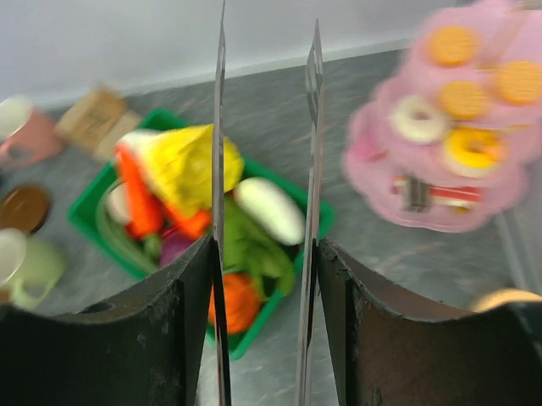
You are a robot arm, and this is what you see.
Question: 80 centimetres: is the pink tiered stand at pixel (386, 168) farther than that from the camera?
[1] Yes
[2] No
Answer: [2]

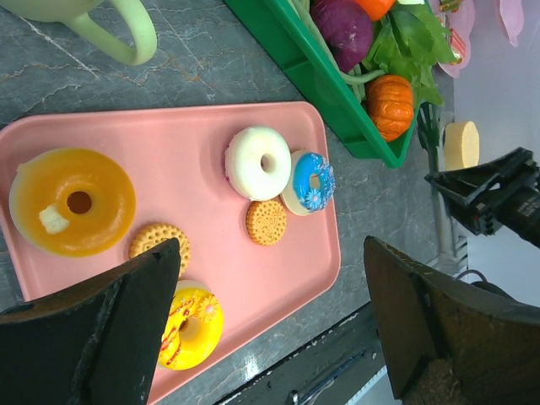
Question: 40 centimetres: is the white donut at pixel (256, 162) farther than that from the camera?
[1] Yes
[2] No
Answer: [2]

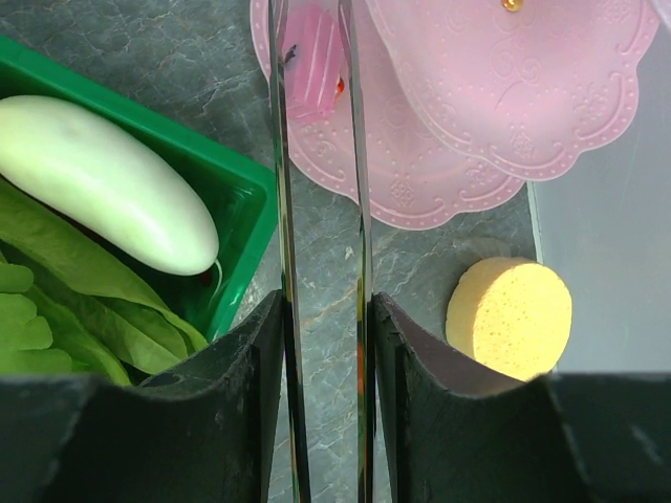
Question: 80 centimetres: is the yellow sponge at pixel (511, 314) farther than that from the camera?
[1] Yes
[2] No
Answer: [2]

